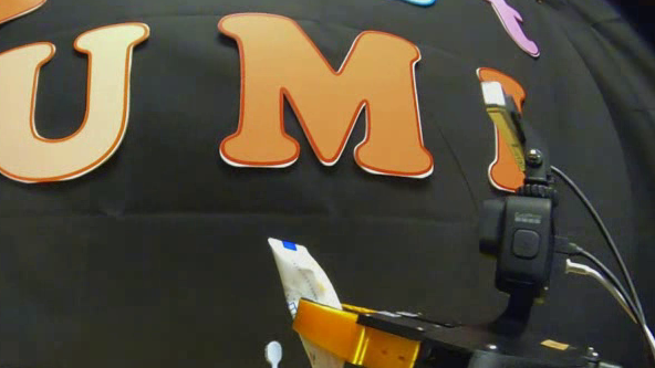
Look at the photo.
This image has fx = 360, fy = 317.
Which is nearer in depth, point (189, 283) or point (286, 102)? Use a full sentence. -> From the camera's viewpoint, the closer of point (189, 283) and point (286, 102) is point (189, 283).
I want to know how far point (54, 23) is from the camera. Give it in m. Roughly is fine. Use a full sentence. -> Point (54, 23) has a depth from the camera of 0.48 m.
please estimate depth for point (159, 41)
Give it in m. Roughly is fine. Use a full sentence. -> The camera sees point (159, 41) at a depth of 0.54 m.
